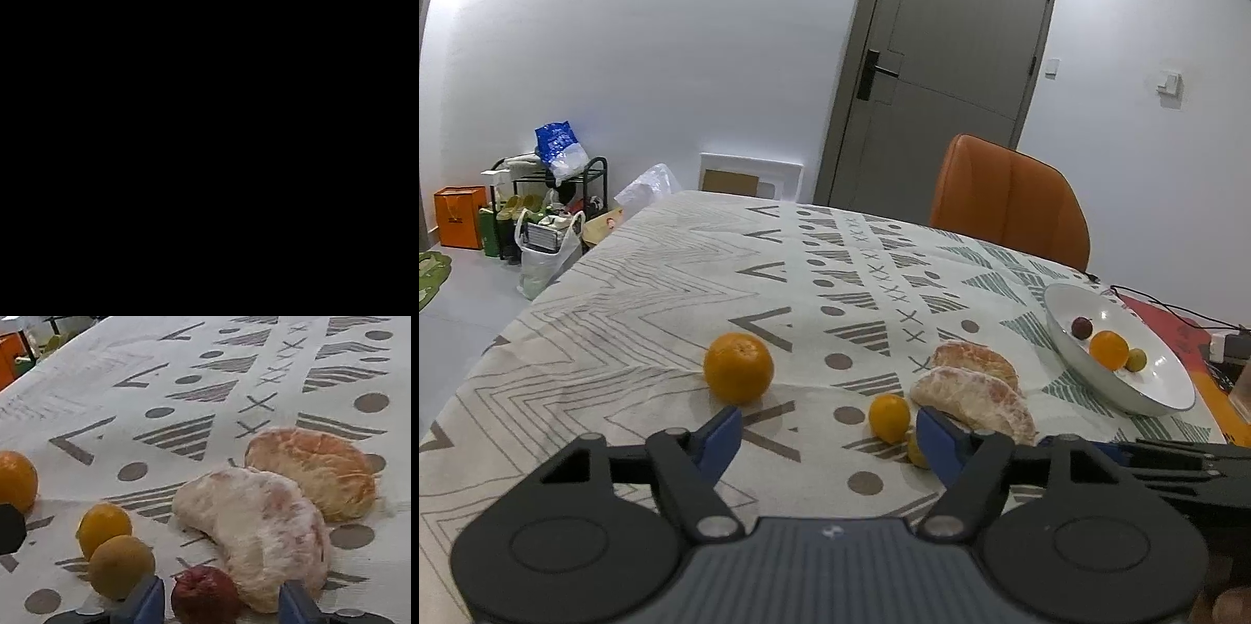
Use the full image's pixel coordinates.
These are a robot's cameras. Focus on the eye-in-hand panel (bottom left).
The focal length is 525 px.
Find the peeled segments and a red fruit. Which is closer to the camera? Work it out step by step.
Peeled segments: pixel (255, 538), depth ≈ 20.2 cm
Red fruit: pixel (206, 598), depth ≈ 17.9 cm
Compare the depths: 17.9 < 20.2
Closer: red fruit
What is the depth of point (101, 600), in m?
0.21
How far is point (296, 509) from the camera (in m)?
0.20
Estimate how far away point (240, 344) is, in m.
0.40
